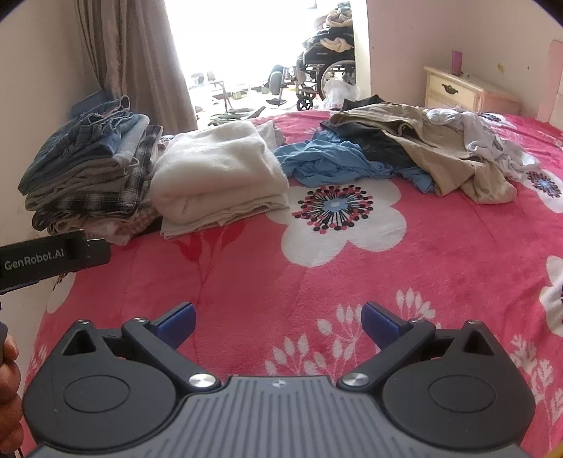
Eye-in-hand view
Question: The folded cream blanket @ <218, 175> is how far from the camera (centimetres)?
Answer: 38.4

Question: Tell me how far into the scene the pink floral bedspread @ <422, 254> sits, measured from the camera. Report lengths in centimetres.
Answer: 33.5

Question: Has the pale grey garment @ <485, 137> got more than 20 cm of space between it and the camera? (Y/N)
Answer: Y.

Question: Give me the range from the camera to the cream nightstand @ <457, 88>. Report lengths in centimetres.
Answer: 102.5

